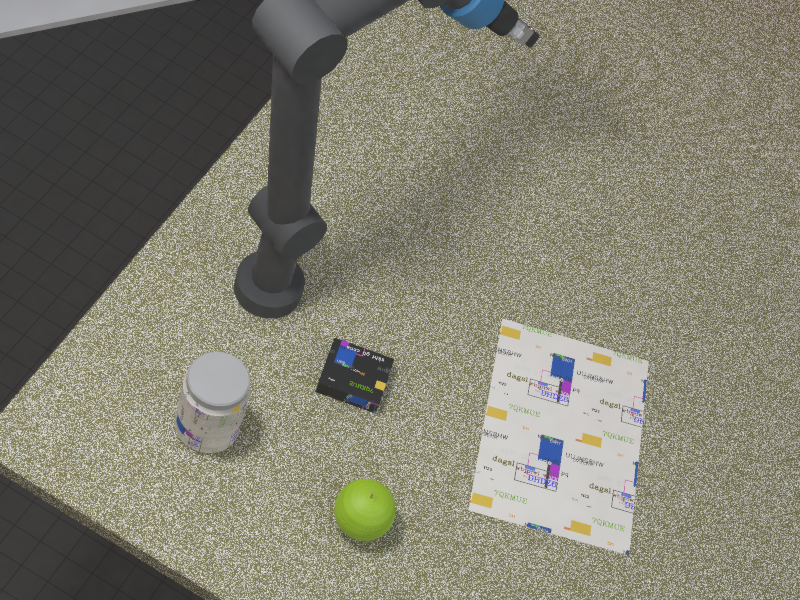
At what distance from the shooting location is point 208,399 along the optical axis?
5.550ft

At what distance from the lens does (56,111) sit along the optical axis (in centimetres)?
308.7

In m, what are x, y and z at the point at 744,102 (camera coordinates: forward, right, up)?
(2.339, 0.546, 0.313)

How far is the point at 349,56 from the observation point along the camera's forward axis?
220.0cm

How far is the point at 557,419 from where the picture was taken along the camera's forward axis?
1.929 meters

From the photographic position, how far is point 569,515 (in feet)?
6.081

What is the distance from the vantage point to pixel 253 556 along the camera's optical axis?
172.7 cm

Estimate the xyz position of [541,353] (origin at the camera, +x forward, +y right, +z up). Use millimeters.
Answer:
(1981, 190, -72)

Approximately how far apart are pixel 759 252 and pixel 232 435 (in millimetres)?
865

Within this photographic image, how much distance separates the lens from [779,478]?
195.7cm

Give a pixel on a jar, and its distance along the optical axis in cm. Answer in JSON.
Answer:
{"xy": [212, 402], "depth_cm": 169.1}

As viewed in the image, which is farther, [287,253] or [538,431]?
[538,431]

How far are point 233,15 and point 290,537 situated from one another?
1866 mm

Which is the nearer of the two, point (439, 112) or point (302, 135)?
point (302, 135)

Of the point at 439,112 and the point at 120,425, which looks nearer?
the point at 120,425

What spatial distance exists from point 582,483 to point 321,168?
0.573 metres

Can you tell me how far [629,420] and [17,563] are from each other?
1161 millimetres

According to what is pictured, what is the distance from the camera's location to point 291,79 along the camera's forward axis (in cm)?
151.9
